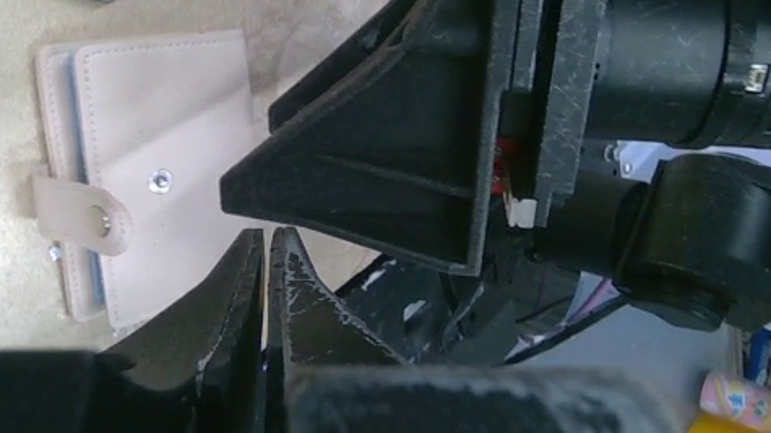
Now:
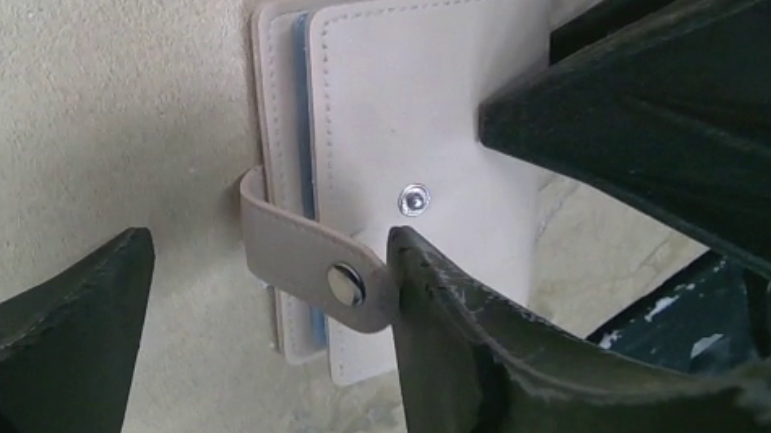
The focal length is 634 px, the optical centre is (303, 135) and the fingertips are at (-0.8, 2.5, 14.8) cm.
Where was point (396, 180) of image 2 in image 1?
[146, 166]
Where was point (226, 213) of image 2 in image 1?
[21, 200]
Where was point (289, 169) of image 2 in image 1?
[68, 163]
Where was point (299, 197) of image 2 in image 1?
[76, 183]
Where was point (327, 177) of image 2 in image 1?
[94, 163]
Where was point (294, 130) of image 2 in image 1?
[69, 132]
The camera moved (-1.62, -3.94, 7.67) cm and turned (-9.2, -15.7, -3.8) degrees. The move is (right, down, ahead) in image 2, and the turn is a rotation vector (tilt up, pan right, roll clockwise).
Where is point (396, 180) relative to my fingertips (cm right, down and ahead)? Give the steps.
Same point in image 1: (146, 166)
Lens distortion: small
With the camera's turn undone = (146, 166) rotated by (9.2, 15.7, 3.8) degrees = (324, 59)
Shift in y = 59 - 180 = -121 px
Pixels from centre = 59 - 135 = -76 px
Depth = (focal length · move down - pixels from centre · move ahead) / shift = (634 · (-3.94) - (-76) · 7.67) / (-121) = (-2497.96 - (-582.92)) / (-121) = -1915.04 / (-121) = 15.8 cm
Right of the camera = (x - centre x) · depth / focal length = (396 - 303) · 15.8 / 634 = 2.3 cm
Down from the camera = (y - centre y) · depth / focal length = (180 - 135) · 15.8 / 634 = 1.1 cm
Offset = (right, down, depth) - fingertips = (2.3, 1.1, 15.8) - (-0.8, 2.5, 14.8) = (3.1, -1.4, 1.0) cm
Would the fingertips close on that exact spot? no
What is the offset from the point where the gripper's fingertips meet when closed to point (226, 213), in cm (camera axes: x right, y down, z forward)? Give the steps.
Same point in image 1: (21, 200)
Lens distortion: small
With the camera's turn undone = (21, 200) rotated by (9.2, 15.7, 3.8) degrees = (211, 84)
Shift in y = 84 - 213 = -129 px
Pixels from centre = 84 - 135 = -51 px
Depth = (focal length · move down - pixels from centre · move ahead) / shift = (634 · (-3.94) - (-51) · 7.67) / (-129) = (-2497.96 - (-391.17)) / (-129) = -2106.79 / (-129) = 16.3 cm
Right of the camera = (x - centre x) · depth / focal length = (226 - 303) · 16.3 / 634 = -2.0 cm
Down from the camera = (y - centre y) · depth / focal length = (213 - 135) · 16.3 / 634 = 2.0 cm
Offset = (right, down, depth) - fingertips = (-2.0, 2.0, 16.3) - (-0.8, 2.5, 14.8) = (-1.2, -0.5, 1.5) cm
Would the fingertips close on that exact spot? maybe
